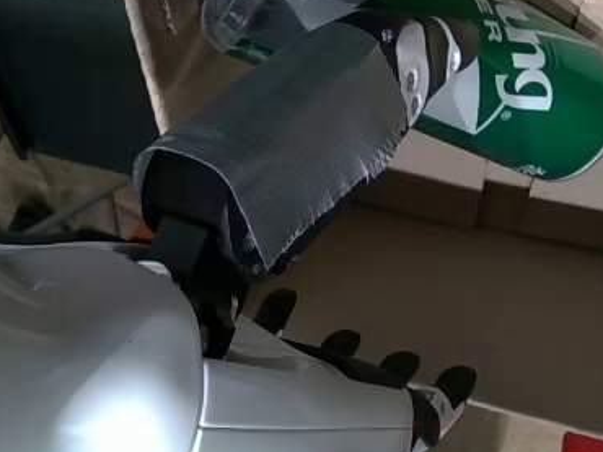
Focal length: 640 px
which of the point at (466, 353) and the point at (33, 22) does the camera see from farther away
the point at (33, 22)
What distance separates the point at (572, 199) from the camera in inches?
11.9 in
From the camera's point of view, is the point at (567, 36) more than 7 in away? (Y/N)
Y
